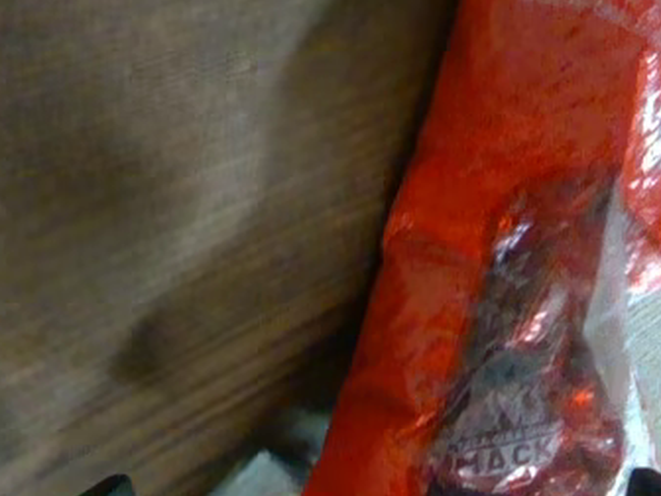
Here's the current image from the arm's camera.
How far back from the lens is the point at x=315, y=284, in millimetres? Approximately 125 millimetres.
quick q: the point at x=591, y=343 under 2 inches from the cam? no
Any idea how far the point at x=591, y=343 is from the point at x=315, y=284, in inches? Looks like 2 inches.
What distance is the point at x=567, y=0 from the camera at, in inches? It's 4 inches away.
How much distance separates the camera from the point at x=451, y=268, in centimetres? 11 centimetres from the camera.
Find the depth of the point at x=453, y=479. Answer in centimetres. Looks like 10 centimetres.
